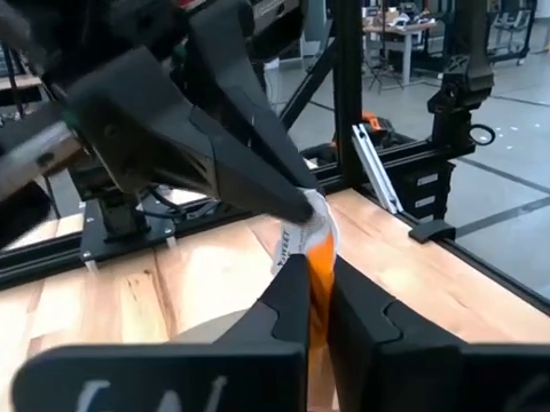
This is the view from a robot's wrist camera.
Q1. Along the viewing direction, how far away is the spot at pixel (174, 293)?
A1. Depth: 17.2 in.

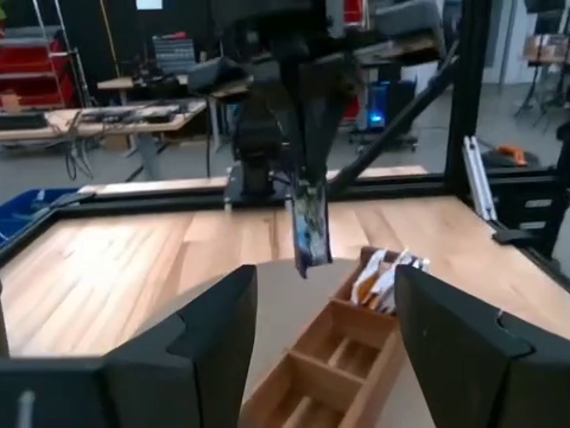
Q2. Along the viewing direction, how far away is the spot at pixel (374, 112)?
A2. Depth: 148.3 in.

